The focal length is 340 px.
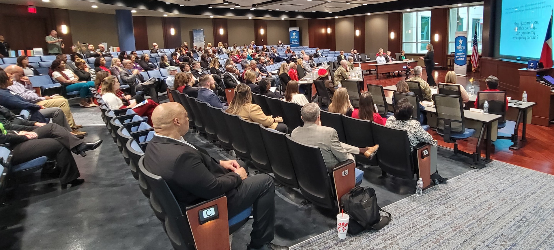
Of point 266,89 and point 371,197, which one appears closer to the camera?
point 371,197

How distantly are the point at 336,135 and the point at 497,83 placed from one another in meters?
3.78

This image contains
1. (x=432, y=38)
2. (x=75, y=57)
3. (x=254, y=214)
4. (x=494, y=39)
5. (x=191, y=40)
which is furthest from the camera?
(x=191, y=40)

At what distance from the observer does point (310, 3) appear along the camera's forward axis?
17609 millimetres

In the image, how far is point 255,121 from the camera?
4.14 m

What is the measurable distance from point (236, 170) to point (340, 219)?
2.84ft

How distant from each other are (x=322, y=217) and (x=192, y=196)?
1.31 metres

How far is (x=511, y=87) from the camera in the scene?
9.91m

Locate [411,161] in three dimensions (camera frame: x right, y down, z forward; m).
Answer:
(1.31, 0.36, 3.36)

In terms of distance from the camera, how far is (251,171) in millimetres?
4086

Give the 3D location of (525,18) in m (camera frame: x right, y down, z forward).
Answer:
(6.75, -2.89, 9.33)

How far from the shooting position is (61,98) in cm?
545

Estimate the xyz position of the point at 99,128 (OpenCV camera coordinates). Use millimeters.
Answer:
(-3066, 65, 5949)

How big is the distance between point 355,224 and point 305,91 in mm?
6263

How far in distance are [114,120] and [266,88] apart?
9.15ft

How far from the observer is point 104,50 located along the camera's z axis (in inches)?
487

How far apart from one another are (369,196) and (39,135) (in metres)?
3.26

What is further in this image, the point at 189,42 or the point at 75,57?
the point at 189,42

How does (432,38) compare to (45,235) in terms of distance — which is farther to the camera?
(432,38)

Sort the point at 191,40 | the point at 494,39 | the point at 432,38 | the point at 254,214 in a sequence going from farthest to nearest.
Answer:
the point at 191,40, the point at 432,38, the point at 494,39, the point at 254,214

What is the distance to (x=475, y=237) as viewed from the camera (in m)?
2.59

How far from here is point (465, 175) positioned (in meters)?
3.81

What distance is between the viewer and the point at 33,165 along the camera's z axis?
3.16m
